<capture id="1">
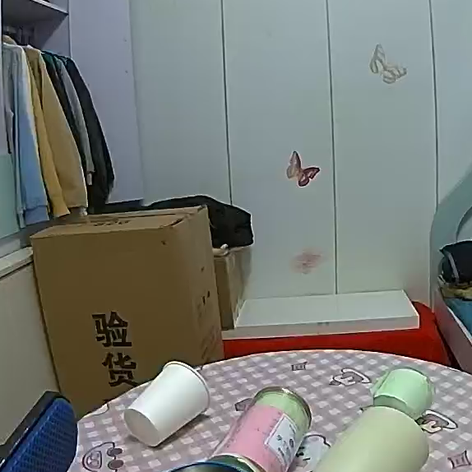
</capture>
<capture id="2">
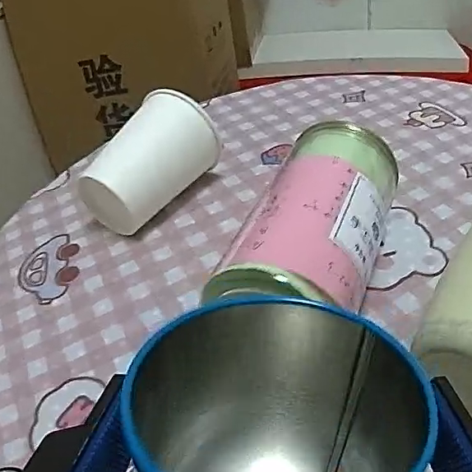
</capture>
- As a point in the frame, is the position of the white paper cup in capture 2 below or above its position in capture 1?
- Above.
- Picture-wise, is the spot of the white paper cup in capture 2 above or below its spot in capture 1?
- Above.
